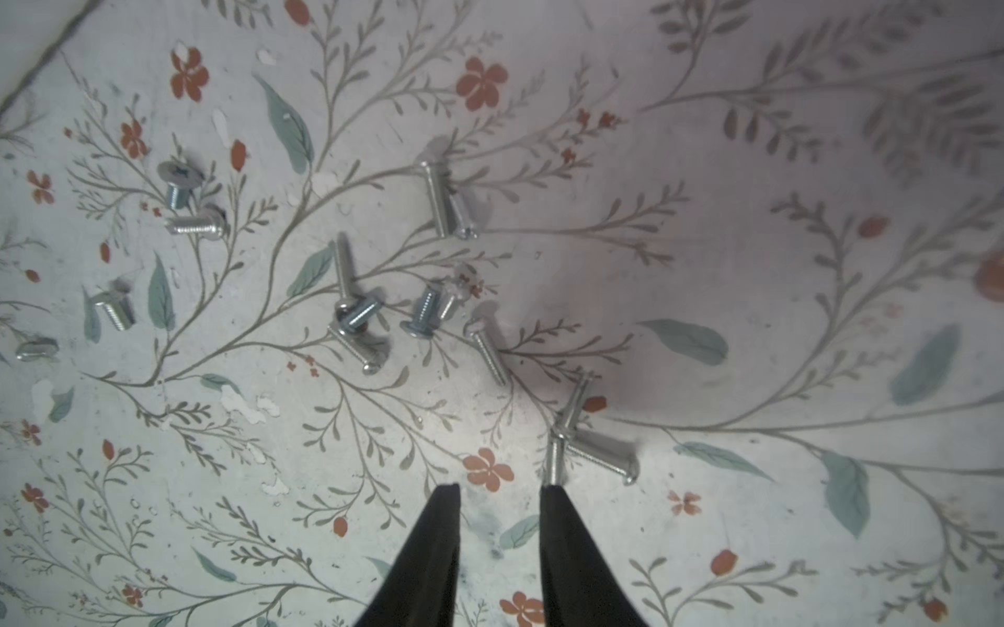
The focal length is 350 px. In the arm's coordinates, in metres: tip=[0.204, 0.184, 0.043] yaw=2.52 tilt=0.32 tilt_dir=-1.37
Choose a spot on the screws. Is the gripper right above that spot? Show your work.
Screws: at (441, 200)
Going straight down, the gripper lands at: (522, 430)
Gap right in the picture: about -0.026 m
Gap up in the picture: about 0.075 m
Picture right, in the arm's axes = (cos(yaw), sin(yaw)) = (cos(2.52), sin(2.52)) = (-0.813, 0.582)
Picture up, in the arm's axes = (-sin(yaw), cos(yaw)) = (-0.582, -0.813)
Move = gap right * picture right + gap up * picture up = -0.026 * (-0.813, 0.582) + 0.075 * (-0.582, -0.813) = (-0.023, -0.076) m
Target = tip + move = (0.204, 0.184) + (-0.023, -0.076) = (0.181, 0.108) m
Distance to move = sqrt((-0.023)^2 + (-0.076)^2) = 0.079 m
Lined up (within 0.02 m)? 0.079 >= 0.02, so no
